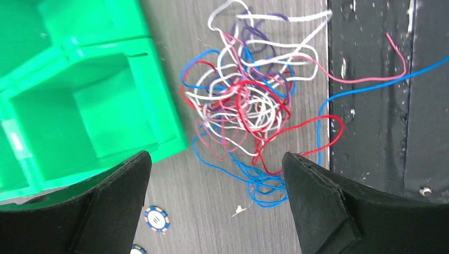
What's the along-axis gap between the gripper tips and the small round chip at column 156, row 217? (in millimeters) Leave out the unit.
27
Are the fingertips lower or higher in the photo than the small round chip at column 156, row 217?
higher
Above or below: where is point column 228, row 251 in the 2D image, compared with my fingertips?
below
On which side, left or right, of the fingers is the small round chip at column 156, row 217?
left
